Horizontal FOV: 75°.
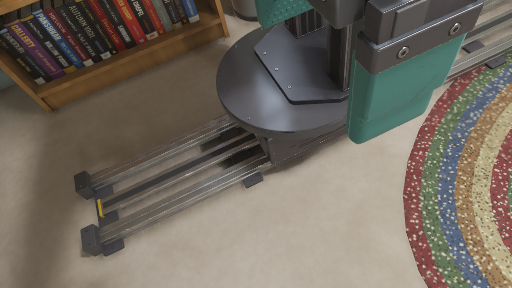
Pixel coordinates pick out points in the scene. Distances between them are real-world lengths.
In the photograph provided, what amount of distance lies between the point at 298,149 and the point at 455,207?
43.3cm

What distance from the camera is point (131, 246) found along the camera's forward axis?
957mm

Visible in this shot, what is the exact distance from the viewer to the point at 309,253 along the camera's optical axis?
34.02 inches

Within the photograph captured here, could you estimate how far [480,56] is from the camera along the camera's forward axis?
108.3 cm

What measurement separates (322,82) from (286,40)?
0.20m

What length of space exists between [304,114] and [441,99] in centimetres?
53.6

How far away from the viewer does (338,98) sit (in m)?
0.81

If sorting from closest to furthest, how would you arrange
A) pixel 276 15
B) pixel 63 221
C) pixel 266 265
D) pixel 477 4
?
pixel 477 4
pixel 276 15
pixel 266 265
pixel 63 221

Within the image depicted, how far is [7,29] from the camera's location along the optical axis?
3.616ft

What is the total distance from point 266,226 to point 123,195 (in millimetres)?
456

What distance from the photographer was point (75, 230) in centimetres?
101.7

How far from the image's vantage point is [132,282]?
89.8cm

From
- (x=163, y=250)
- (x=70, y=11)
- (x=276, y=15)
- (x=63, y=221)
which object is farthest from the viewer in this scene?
(x=70, y=11)

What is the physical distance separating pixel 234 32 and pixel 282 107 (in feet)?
2.37

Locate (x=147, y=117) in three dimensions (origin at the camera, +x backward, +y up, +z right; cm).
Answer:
(-123.3, 9.9, -40.3)

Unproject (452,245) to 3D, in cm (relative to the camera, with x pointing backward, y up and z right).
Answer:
(-81.5, -24.9, 48.3)

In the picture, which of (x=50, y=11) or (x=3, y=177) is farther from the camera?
(x=3, y=177)

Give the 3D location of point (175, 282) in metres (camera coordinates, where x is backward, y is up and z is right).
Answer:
(-0.879, -0.367, -0.213)

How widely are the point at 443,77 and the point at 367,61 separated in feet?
0.15

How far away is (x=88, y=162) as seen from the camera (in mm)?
1159

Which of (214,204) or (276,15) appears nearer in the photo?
(276,15)

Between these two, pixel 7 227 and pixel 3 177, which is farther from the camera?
pixel 3 177

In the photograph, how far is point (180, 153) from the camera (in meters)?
1.11
